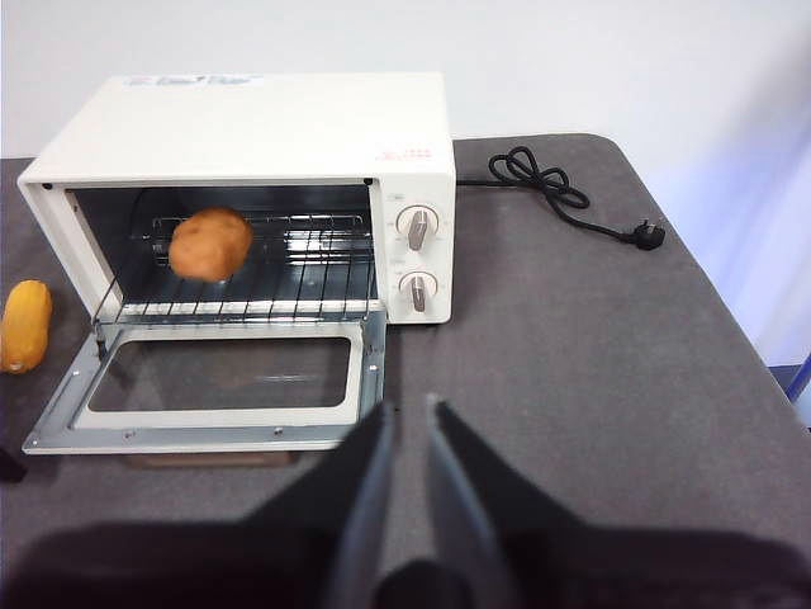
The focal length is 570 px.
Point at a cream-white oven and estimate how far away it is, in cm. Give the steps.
Position in the image: (254, 121)
Opposite edges: (64, 266), (453, 263)
Size in pixels = √((453 − 64)² + (266 − 263)²) = 389 px
True size ≈ 35.6 cm
Distance = focal length × true size / size in pixels = 570 × 35.6 / 389 = 52.2 cm
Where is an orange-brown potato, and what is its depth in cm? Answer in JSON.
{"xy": [209, 244], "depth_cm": 51.2}
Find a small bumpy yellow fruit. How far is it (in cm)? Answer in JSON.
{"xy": [25, 325], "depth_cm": 57.3}
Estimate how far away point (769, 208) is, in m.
1.080
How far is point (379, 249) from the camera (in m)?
0.526
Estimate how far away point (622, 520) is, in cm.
45.9
